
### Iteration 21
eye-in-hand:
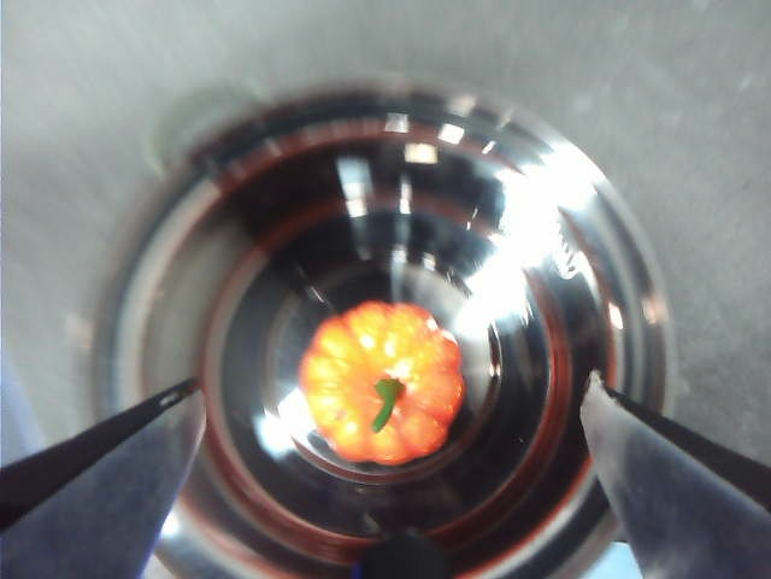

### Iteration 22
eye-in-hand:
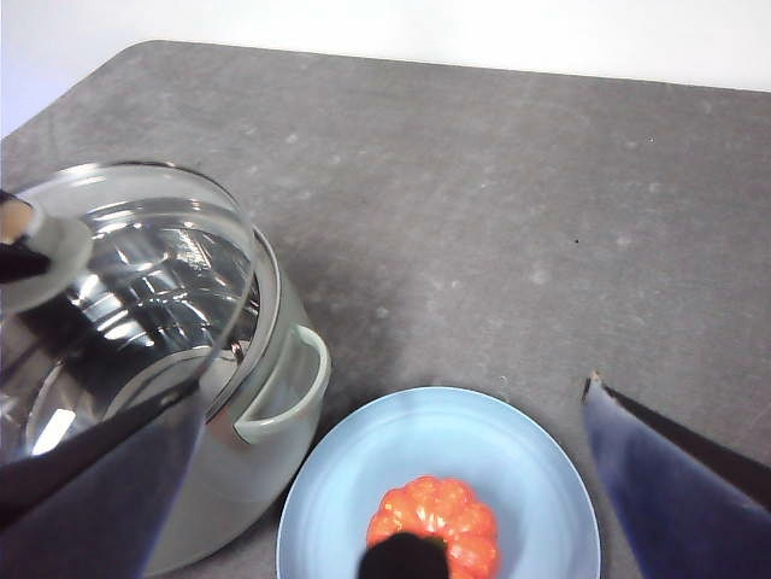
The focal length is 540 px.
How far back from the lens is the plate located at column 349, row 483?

38.6 cm

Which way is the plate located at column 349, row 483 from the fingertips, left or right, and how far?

3.2 cm left

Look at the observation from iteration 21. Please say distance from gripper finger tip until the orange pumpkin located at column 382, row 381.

10.8 cm

